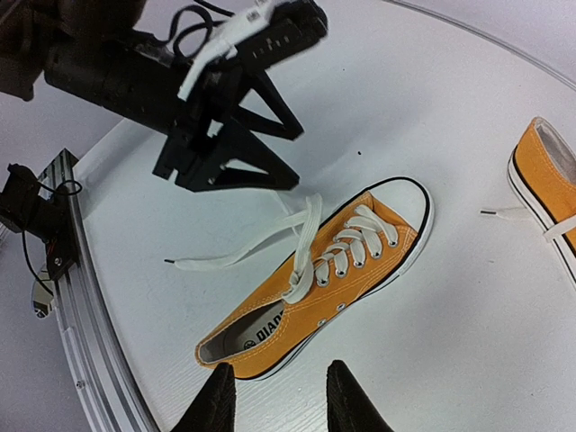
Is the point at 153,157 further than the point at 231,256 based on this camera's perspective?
Yes

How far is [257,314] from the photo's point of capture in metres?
0.243

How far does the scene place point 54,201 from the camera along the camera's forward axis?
0.469m

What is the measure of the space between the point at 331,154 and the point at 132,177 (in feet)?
1.033

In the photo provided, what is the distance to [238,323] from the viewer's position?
240mm

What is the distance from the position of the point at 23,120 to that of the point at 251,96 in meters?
0.458

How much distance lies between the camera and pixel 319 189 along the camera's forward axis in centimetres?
34.1

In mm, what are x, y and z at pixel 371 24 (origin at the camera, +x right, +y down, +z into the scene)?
(161, -344, 468)

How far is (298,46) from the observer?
0.537 ft

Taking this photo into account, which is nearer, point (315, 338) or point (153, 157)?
point (315, 338)

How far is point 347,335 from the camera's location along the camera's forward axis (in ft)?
0.864

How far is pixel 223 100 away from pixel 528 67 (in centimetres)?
46.2

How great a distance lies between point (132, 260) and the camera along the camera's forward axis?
380 mm

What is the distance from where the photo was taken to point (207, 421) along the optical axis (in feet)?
0.199

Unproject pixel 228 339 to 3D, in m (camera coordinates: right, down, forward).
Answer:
(-0.042, 0.097, 0.230)

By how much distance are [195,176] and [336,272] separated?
0.127m

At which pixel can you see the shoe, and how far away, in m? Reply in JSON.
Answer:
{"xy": [324, 289], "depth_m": 0.232}

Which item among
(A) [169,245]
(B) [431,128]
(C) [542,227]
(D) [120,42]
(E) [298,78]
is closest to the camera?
(D) [120,42]
